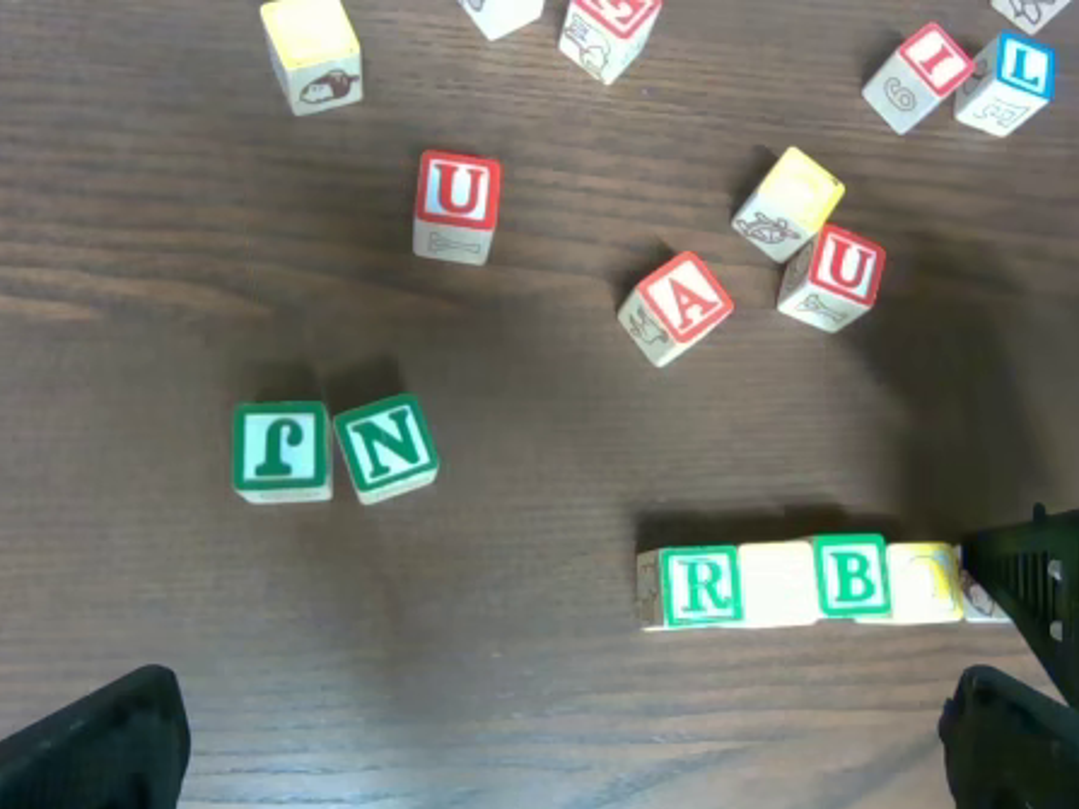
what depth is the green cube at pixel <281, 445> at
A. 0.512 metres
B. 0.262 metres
B

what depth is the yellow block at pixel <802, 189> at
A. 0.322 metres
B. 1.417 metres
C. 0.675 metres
A

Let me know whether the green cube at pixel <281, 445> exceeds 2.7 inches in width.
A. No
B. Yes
A

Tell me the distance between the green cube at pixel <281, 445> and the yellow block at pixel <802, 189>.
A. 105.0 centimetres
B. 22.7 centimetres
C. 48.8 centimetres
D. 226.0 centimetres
B

